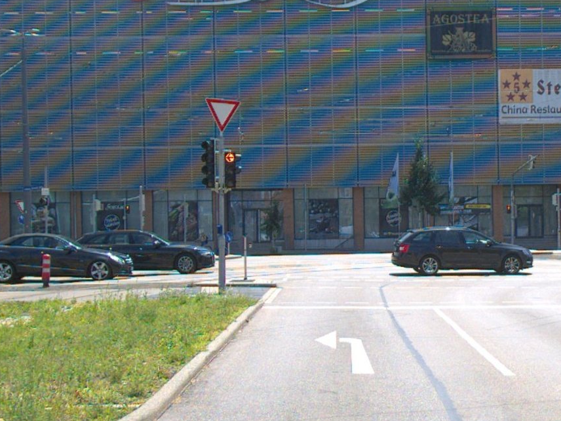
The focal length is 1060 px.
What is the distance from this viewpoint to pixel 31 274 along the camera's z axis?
107 ft

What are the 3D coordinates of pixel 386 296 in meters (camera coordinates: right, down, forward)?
(2.51, 1.93, 24.92)

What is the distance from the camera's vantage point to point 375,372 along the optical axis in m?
11.8

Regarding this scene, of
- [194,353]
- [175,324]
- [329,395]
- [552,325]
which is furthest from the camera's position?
[552,325]

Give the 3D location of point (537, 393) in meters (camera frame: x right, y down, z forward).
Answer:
(2.51, 1.72, 10.15)

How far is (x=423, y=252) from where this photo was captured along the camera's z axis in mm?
33339

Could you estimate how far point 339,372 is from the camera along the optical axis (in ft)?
38.5

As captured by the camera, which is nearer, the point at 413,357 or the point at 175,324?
the point at 413,357

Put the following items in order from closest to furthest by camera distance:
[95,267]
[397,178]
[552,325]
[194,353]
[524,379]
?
[524,379] → [194,353] → [552,325] → [95,267] → [397,178]

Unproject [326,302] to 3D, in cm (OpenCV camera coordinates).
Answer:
(99, 191, 2309)

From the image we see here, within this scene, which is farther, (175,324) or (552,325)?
(552,325)

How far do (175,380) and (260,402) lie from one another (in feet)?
4.75

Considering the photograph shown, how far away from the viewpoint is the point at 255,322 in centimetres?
1809

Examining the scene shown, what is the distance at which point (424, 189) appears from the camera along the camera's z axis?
71.9 meters

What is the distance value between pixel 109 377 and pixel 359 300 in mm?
13468

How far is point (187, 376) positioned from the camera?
11.0 meters

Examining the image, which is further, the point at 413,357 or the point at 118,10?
the point at 118,10

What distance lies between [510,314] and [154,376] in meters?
10.6

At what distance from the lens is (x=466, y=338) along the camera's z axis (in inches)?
609

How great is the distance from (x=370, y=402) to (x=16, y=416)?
3169 mm

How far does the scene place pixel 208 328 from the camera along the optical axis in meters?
15.2

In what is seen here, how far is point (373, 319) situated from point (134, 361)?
8.23 metres

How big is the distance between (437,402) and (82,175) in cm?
7489
